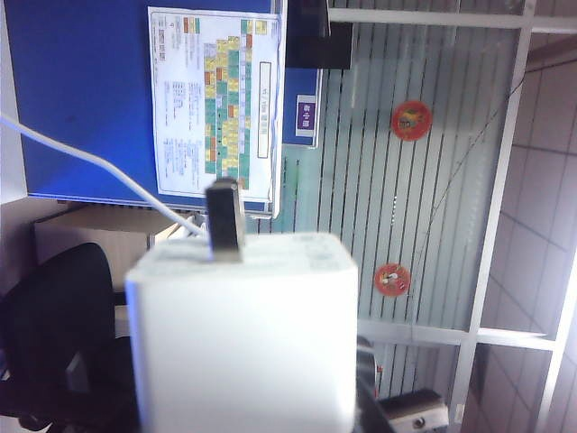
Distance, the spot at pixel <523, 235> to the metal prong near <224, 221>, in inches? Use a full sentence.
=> In the real scene, the spot at pixel <523, 235> and the metal prong near <224, 221> are separated by 108.0 in, point to point.
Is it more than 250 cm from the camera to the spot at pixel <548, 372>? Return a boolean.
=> False
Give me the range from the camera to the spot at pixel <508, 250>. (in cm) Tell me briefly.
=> The depth of the spot at pixel <508, 250> is 259.4 cm.
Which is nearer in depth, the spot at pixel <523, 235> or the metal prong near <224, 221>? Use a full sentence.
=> Between the spot at pixel <523, 235> and the metal prong near <224, 221>, the one closer to the camera is the metal prong near <224, 221>.
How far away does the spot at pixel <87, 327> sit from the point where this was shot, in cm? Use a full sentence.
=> From the viewpoint of this photo, the spot at pixel <87, 327> is 119.1 cm away.
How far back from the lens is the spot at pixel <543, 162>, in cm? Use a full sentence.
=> In this image, the depth of the spot at pixel <543, 162> is roughly 237.7 cm.
